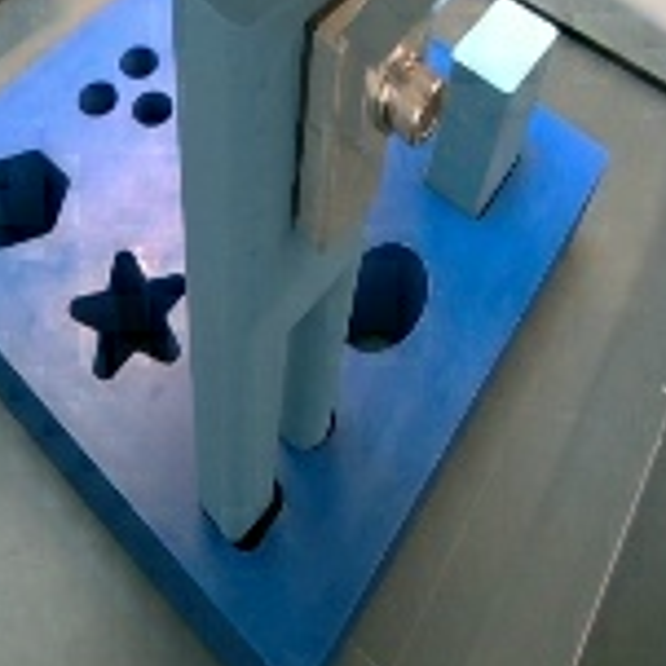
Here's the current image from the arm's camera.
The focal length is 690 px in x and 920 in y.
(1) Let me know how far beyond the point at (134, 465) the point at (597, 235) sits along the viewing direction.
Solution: 13.9 cm.
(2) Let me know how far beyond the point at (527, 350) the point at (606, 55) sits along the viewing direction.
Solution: 10.2 cm.
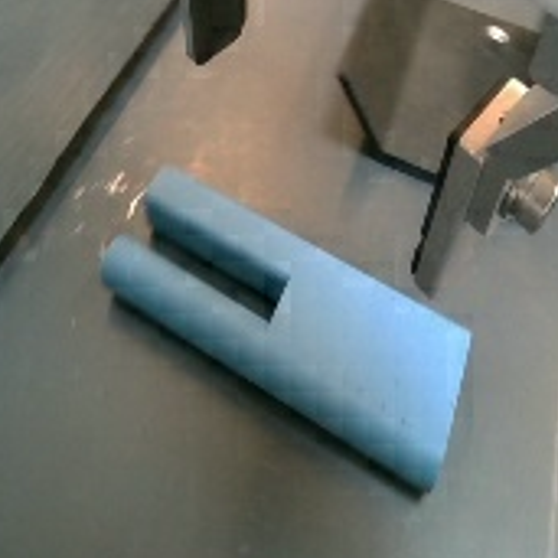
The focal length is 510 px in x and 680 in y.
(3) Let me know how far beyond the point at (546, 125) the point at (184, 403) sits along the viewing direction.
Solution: 12.7 cm.
